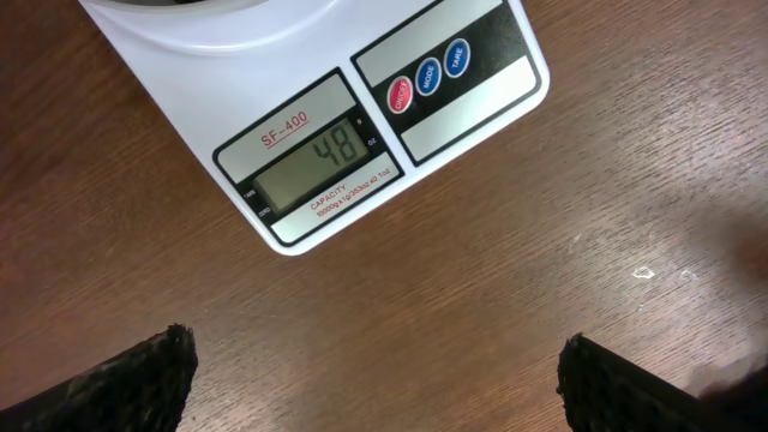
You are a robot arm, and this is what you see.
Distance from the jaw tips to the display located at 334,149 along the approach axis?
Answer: Approximately 10 centimetres
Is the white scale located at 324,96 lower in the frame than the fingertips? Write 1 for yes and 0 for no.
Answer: 0
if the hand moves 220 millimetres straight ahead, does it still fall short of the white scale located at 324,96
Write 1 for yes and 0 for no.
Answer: 0
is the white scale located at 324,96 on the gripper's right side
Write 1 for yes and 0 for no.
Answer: 0
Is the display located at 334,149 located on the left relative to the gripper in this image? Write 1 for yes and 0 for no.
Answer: 1
